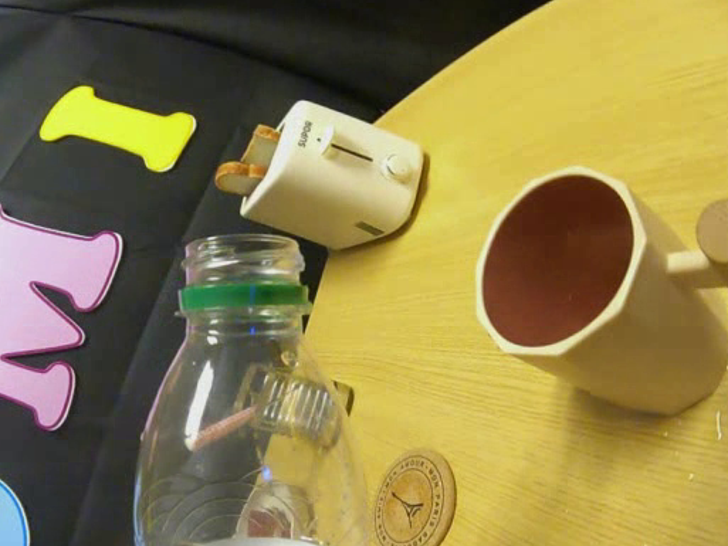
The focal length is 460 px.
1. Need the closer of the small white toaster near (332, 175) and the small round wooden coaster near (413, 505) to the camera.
In the comparison between the small white toaster near (332, 175) and the small round wooden coaster near (413, 505), the closer to the camera is the small round wooden coaster.
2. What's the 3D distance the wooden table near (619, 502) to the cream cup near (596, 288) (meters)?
Straight-line distance, the wooden table near (619, 502) to the cream cup near (596, 288): 0.112 m.
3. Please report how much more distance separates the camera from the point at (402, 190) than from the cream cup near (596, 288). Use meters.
The depth offset of the point at (402, 190) relative to the cream cup near (596, 288) is 0.304 m.
